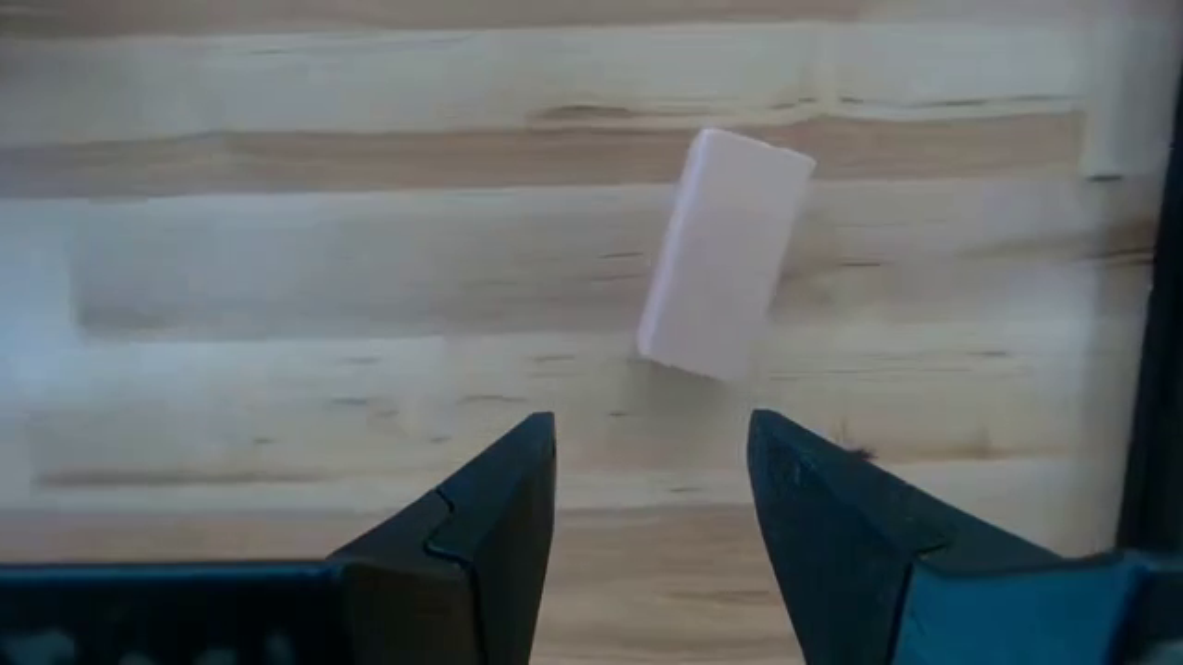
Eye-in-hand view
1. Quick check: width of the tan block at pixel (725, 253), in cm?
It measures about 3.0 cm.
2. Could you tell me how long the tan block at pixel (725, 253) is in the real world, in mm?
My estimate is 61 mm.
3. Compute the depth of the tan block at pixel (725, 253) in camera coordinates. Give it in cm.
That's 15.3 cm.
